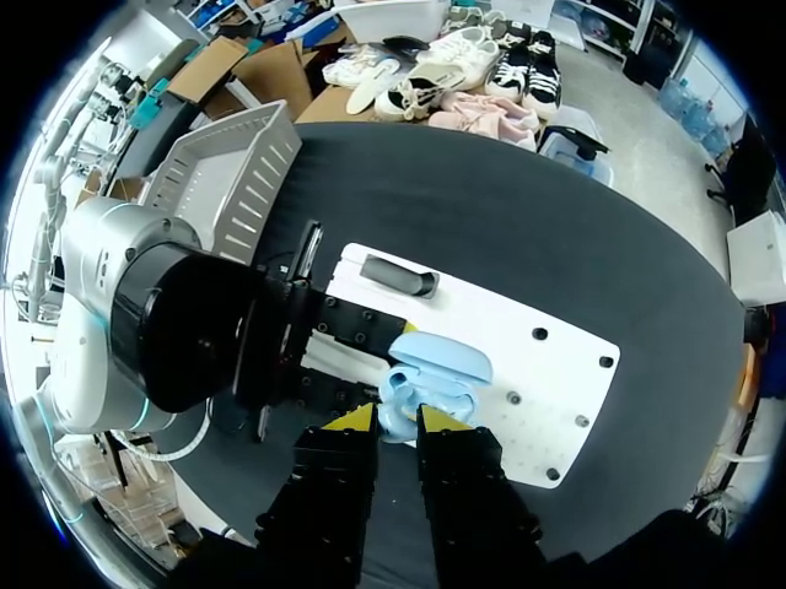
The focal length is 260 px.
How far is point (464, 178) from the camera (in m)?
0.241
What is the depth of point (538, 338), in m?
0.201
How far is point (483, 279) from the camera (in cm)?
22.8
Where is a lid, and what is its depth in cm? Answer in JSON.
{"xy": [443, 356], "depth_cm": 10.7}
